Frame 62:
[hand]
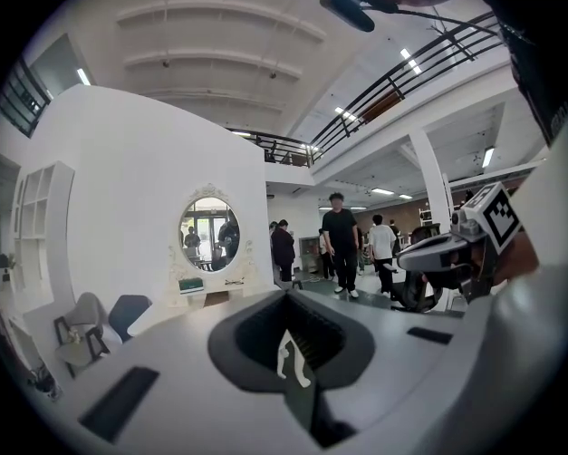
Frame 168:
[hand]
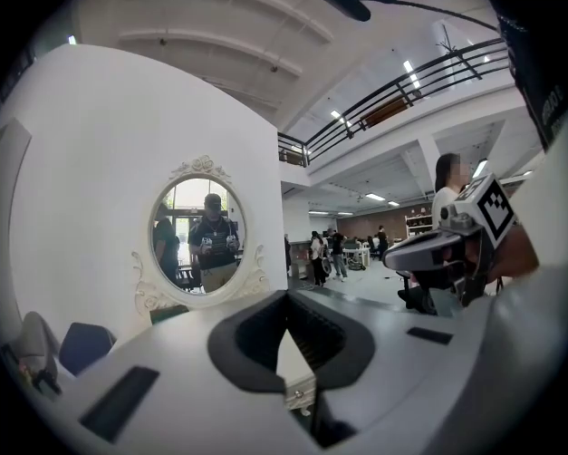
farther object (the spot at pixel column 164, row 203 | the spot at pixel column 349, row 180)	the spot at pixel column 349, row 180
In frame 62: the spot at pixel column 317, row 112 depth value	12.1 ft
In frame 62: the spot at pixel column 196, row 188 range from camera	3.0 ft
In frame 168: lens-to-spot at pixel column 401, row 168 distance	8.3 ft
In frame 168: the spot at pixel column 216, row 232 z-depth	2.1 ft
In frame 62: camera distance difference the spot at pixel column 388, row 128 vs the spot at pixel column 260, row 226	1.0 ft
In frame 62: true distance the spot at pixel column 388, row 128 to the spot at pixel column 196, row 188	8.4 ft
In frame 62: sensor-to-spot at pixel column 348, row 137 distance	7.4 ft
